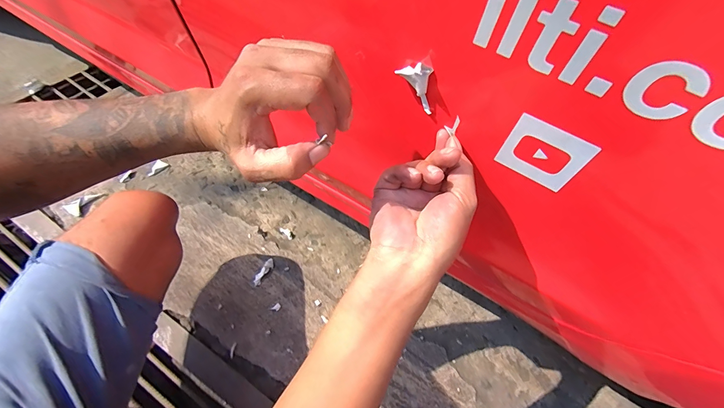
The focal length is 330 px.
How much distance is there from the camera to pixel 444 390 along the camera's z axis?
1.993 ft

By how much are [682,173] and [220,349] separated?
0.699m

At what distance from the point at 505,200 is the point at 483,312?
470 millimetres

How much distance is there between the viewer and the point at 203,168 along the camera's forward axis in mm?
823

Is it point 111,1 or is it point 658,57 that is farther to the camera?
point 111,1

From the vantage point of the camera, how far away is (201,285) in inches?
26.78

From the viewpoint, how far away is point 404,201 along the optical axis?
280 mm

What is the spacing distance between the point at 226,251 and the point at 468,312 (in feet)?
1.729

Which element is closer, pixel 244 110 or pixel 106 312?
pixel 244 110

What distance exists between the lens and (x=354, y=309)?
0.245m

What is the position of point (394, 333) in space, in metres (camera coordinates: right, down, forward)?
(0.023, 0.092, 0.237)

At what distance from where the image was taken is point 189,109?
0.245 metres

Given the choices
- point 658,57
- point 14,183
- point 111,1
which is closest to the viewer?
point 658,57

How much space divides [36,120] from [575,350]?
1.969ft

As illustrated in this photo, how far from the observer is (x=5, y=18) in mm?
1070

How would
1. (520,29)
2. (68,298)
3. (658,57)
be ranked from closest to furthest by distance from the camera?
(658,57)
(520,29)
(68,298)

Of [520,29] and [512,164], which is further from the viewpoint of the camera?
[512,164]

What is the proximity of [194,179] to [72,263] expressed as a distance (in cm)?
42.8

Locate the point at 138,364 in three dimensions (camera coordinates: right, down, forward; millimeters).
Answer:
(-287, 206, 429)

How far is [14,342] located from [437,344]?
611 mm

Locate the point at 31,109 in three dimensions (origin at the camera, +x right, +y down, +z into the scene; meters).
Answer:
(-0.233, -0.067, 0.235)

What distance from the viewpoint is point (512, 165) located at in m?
0.268

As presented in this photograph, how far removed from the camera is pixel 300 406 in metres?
0.241
